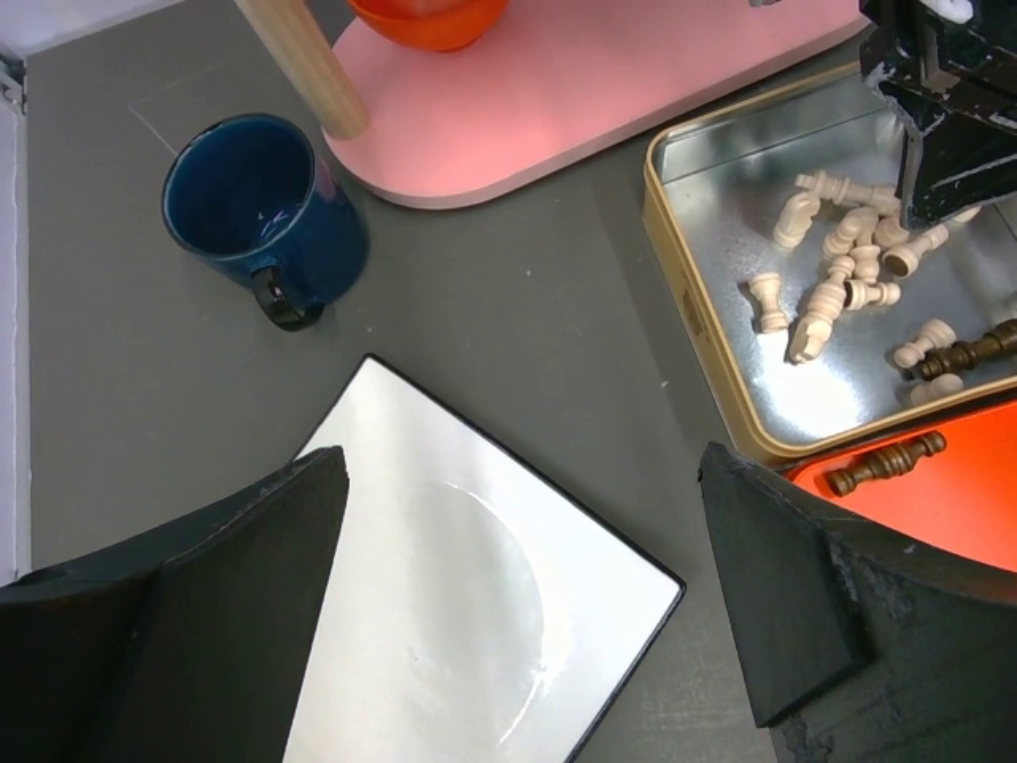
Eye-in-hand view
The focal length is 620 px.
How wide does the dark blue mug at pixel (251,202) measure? Close to 7.9 centimeters.
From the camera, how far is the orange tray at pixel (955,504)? Approximately 30.4 centimeters.
